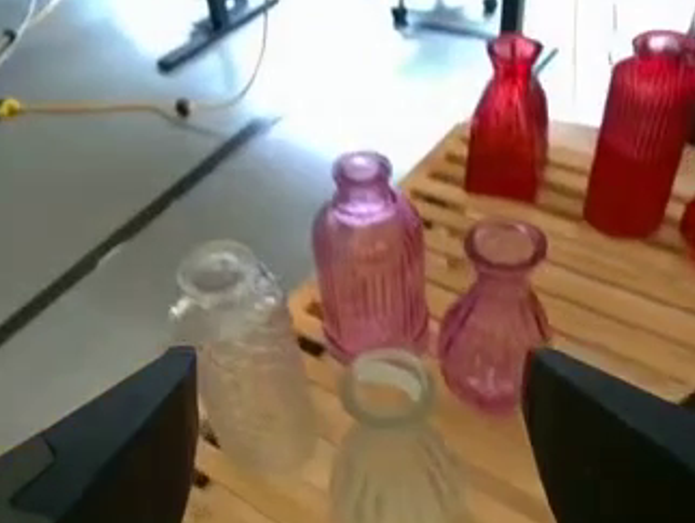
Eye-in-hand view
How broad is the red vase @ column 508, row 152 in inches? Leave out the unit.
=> 2.0
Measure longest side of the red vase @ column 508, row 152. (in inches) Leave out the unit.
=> 4.5
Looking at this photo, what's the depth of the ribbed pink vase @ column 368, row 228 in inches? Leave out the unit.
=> 14.1
